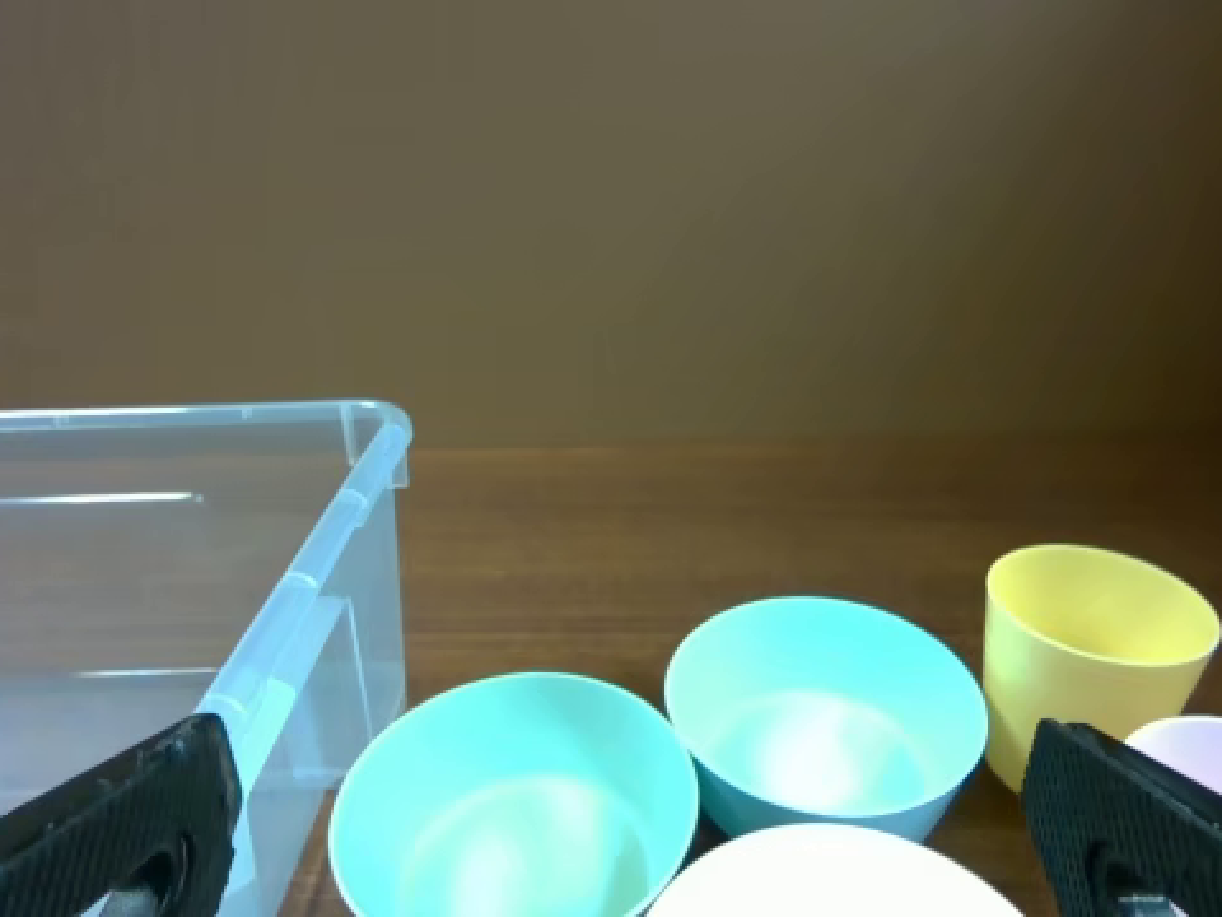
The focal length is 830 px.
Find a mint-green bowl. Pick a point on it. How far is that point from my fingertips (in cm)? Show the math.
Where the fingertips would meet: at (650, 759), depth ≈ 9.5 cm
Mint-green bowl: at (515, 813), depth ≈ 31.6 cm
Forward = object depth - fingertip depth = 31.6 - 9.5 = 22.1 cm
Right of the fingertips ≈ -5.2 cm
Down from the fingertips ≈ 10.3 cm
Total distance = √(forward² + right² + down²) = √(22.1² + (-5.2)² + 10.3²) = 24.9 cm
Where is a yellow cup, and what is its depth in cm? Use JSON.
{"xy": [1103, 627], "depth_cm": 33.8}
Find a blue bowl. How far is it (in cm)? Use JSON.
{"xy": [826, 709], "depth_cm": 36.6}
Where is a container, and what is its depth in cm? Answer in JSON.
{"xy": [126, 564], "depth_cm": 36.5}
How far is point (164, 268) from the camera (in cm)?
56.7
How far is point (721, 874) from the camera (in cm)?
24.4
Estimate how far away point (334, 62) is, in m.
0.518
